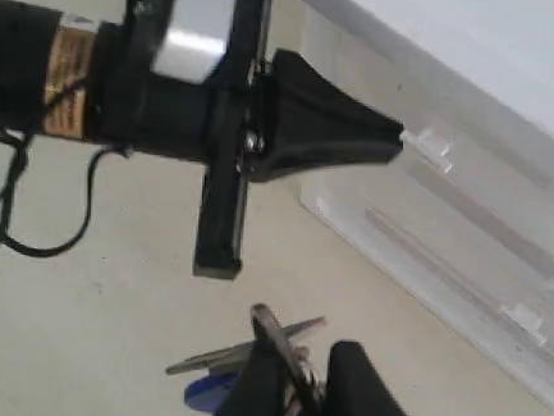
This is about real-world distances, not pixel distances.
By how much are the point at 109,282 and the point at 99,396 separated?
0.081 metres

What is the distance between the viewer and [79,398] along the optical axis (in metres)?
0.417

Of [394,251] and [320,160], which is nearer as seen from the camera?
[320,160]

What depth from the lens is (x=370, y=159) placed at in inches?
11.23

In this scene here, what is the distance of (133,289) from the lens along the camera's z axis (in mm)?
455

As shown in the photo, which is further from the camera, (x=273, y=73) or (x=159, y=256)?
(x=159, y=256)

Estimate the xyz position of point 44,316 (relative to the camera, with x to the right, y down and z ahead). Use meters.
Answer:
(-0.160, 0.075, 0.446)

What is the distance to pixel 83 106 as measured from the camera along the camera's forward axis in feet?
0.866

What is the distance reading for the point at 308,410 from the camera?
0.319ft

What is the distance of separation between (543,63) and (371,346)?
0.786ft

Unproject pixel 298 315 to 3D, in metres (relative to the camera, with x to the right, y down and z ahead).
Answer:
(0.015, 0.076, 0.445)

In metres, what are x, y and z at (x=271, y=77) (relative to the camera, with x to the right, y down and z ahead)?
(-0.002, -0.056, 0.274)

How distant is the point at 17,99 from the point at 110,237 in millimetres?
224

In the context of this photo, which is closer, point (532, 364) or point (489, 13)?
point (489, 13)

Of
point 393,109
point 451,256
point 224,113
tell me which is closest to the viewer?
point 224,113

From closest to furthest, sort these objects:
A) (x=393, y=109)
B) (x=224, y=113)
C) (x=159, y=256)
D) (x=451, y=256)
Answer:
(x=224, y=113) < (x=393, y=109) < (x=451, y=256) < (x=159, y=256)

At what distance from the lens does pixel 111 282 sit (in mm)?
458

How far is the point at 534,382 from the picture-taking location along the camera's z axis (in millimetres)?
420

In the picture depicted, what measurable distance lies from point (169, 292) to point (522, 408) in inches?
10.04

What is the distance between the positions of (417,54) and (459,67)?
0.064 feet

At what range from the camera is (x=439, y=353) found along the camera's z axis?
43.2 cm

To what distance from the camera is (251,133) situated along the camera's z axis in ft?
0.877

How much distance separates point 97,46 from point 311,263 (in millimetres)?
249
